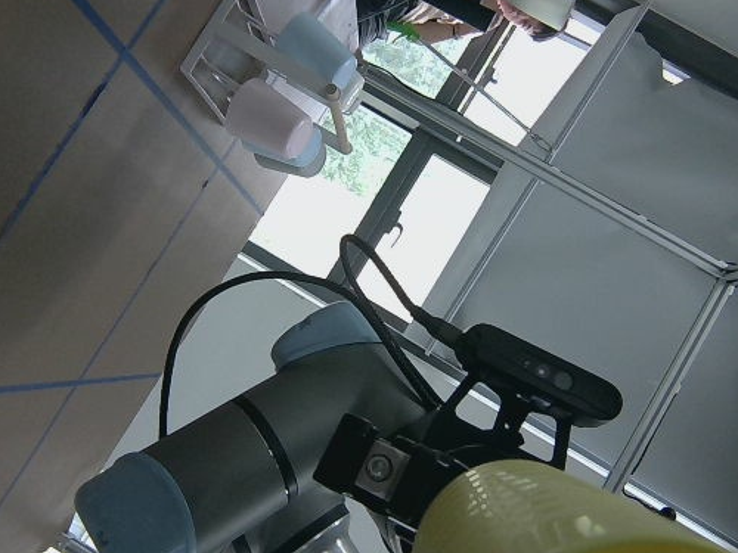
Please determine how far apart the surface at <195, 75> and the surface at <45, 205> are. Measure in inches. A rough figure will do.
10 in
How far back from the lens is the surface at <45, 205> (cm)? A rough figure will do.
70 cm
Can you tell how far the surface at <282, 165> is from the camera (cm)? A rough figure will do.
94 cm
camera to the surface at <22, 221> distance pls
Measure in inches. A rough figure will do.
27 in
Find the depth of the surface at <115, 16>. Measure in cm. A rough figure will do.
63 cm
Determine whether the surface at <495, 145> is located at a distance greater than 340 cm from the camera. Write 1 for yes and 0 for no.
0
